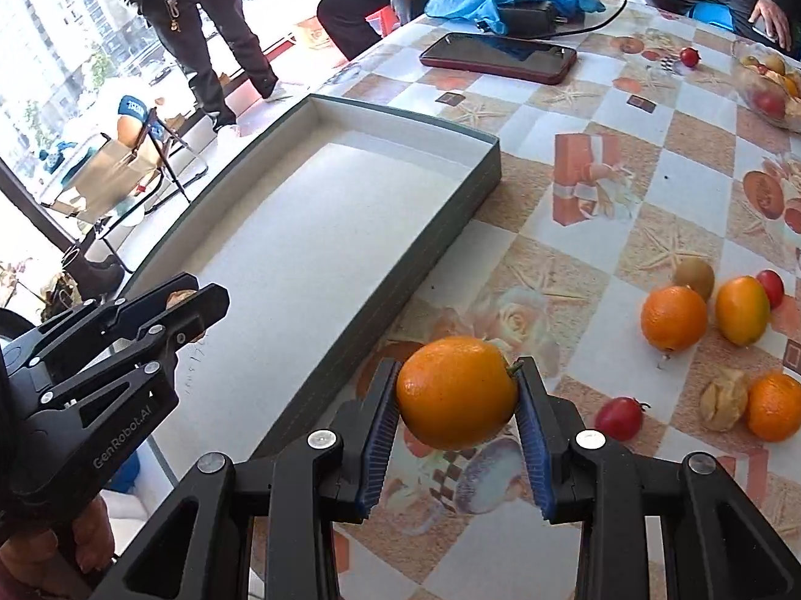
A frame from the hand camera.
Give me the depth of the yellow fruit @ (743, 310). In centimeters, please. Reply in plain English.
The z-distance from the camera to the yellow fruit @ (743, 310) is 15.4 centimeters.

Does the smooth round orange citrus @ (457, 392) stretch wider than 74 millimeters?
No

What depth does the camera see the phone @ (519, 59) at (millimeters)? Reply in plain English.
In this image, the depth of the phone @ (519, 59) is roughly 335 millimeters.

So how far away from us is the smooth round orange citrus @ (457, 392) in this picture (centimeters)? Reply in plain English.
The camera is separated from the smooth round orange citrus @ (457, 392) by 9.6 centimeters.

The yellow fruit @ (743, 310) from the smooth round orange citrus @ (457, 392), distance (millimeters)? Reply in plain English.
A straight line from the yellow fruit @ (743, 310) to the smooth round orange citrus @ (457, 392) would be 159 millimeters long.

